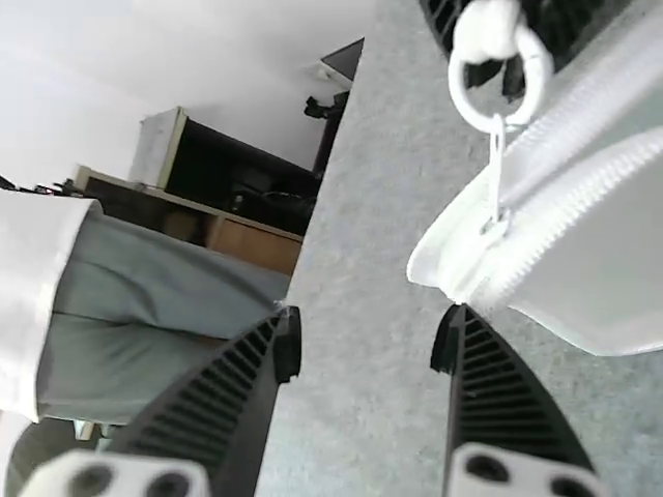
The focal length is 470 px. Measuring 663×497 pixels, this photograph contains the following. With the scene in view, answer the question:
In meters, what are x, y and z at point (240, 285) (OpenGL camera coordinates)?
(-0.176, -0.093, -1.047)

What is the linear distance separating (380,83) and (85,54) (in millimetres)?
1309

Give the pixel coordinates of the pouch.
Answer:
[580,238]

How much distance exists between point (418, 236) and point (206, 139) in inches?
54.42

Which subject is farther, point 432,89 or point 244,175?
point 244,175

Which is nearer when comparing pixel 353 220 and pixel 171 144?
pixel 353 220

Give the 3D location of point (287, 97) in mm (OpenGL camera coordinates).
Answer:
(-124, 553, -1790)

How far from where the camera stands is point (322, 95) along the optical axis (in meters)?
1.835

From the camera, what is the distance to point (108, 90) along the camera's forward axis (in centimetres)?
154.5

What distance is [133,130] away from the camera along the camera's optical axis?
5.343 feet

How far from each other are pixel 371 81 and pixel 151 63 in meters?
1.268

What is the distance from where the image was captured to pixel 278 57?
163.4 centimetres

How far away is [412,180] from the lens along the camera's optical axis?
1.424 feet

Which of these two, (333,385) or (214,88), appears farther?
(214,88)

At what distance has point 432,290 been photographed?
1.275 ft

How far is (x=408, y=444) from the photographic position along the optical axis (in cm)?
37.6

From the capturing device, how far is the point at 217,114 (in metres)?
1.735

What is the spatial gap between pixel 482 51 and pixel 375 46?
1.536 ft
